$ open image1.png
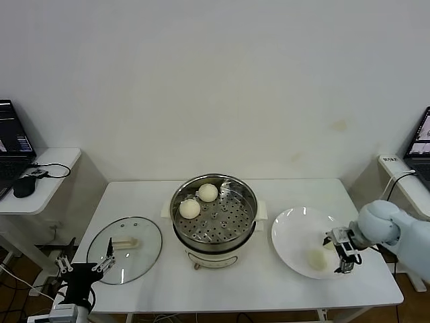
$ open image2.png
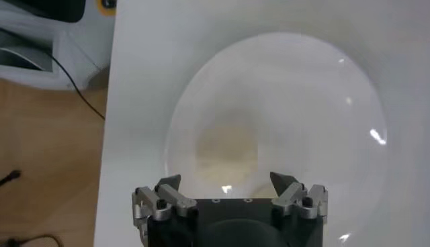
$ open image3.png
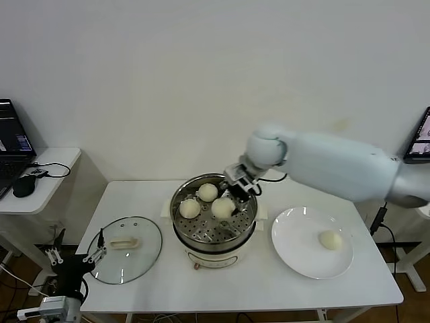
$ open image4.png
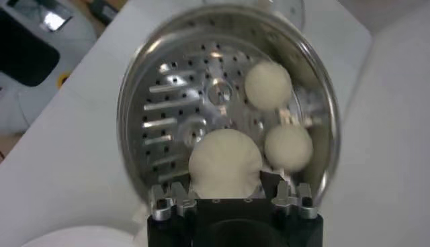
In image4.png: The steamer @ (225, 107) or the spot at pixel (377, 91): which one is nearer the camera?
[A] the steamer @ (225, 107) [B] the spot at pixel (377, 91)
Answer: A
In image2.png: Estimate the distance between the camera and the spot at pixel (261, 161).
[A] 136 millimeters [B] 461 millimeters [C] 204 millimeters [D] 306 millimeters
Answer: D
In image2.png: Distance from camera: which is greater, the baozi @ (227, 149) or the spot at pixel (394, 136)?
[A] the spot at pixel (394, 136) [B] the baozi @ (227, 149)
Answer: A
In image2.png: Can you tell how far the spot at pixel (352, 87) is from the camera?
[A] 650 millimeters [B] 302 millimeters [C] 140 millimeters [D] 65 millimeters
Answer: B
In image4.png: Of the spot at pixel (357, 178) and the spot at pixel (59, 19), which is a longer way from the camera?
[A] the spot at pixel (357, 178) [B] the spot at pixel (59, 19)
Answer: B
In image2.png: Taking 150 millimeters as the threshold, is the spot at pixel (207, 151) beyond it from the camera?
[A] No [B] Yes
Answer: B
